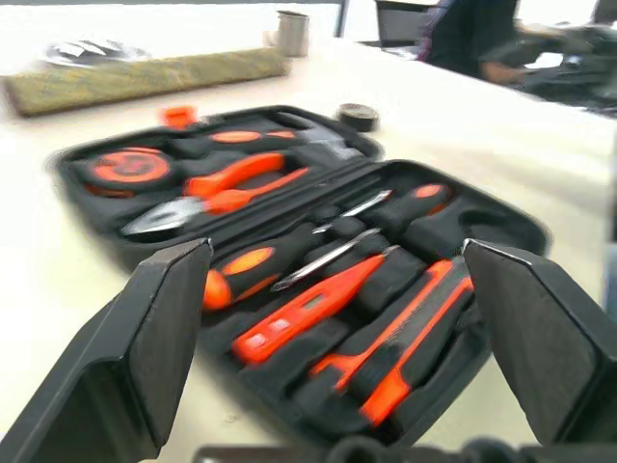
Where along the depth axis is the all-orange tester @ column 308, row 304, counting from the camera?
0.195 m
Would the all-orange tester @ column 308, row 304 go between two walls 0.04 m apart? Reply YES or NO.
YES
